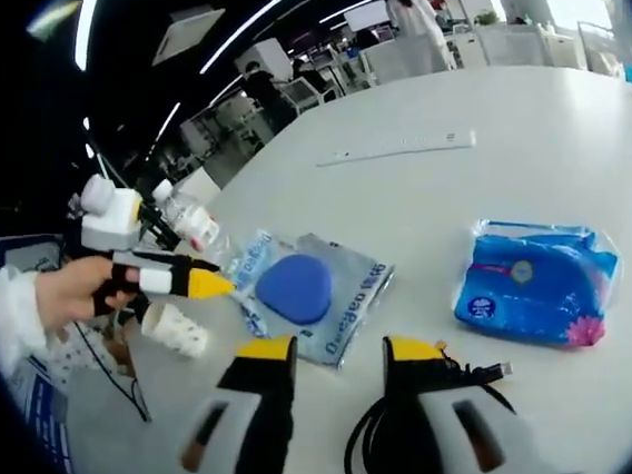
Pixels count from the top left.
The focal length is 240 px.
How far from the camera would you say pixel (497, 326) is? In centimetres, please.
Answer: about 11.5 cm
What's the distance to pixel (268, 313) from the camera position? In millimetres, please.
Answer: about 249 mm
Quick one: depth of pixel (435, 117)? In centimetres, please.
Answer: about 37.3 cm
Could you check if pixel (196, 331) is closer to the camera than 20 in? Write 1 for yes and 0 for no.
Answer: 1
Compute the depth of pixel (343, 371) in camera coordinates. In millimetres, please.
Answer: about 167 mm
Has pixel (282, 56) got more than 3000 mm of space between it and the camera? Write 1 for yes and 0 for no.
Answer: 1
